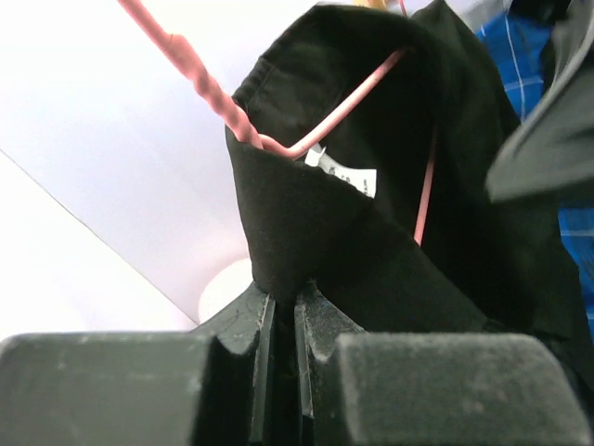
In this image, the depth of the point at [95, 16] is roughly 59.0 centimeters.
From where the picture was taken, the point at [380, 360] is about 3.3 centimeters away.
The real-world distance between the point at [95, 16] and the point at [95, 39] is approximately 3.5 centimeters.
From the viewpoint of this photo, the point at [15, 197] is 59.2 centimeters away.
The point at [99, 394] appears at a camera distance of 3.1 centimeters.
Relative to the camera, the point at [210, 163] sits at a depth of 72.6 centimeters.
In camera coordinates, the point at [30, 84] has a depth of 60.7 centimeters.
